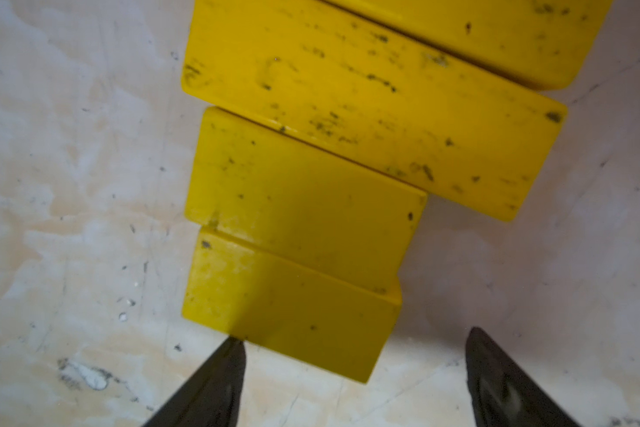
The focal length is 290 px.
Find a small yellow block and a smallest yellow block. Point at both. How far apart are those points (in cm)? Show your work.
Small yellow block: at (286, 59), depth ≈ 7.0 cm
Smallest yellow block: at (255, 295), depth ≈ 8.5 cm
Gap in the image plane ≈ 5.9 cm
Depth gap = 8.5 - 7.0 = 1.5 cm
Straight-line distance = √(gap in the image plane² + depth gap²) = √(5.9² + 1.5²) = 6.1 cm
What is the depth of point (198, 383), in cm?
7.4
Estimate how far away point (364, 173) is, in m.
0.075
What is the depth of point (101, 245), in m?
0.101
